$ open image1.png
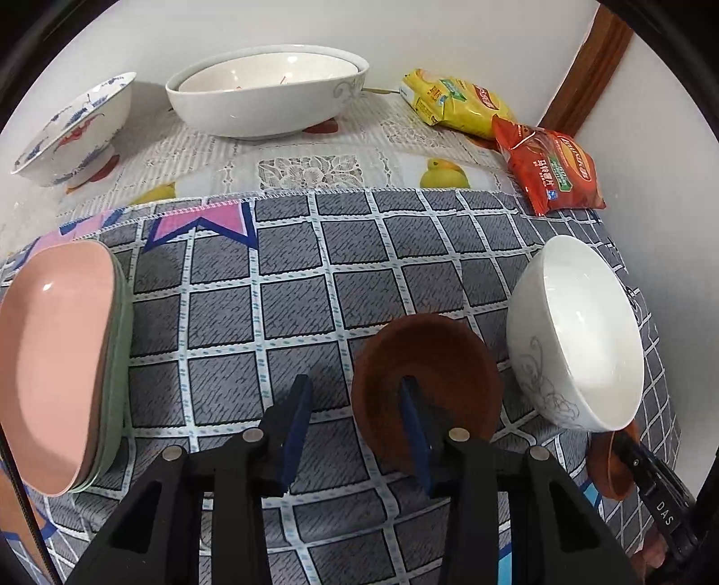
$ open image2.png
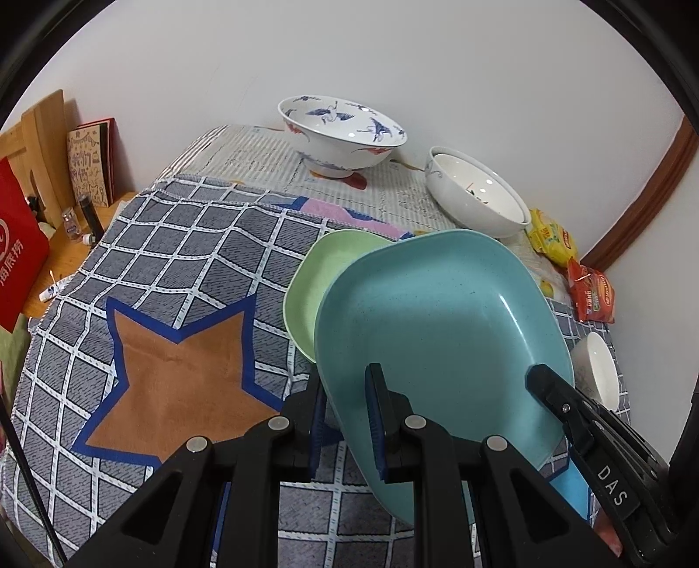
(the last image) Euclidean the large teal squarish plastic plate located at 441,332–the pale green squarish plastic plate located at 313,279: 0.12 metres
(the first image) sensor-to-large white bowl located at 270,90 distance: 0.14 metres
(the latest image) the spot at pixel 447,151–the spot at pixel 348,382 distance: 0.44 metres
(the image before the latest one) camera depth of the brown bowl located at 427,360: 0.13 metres
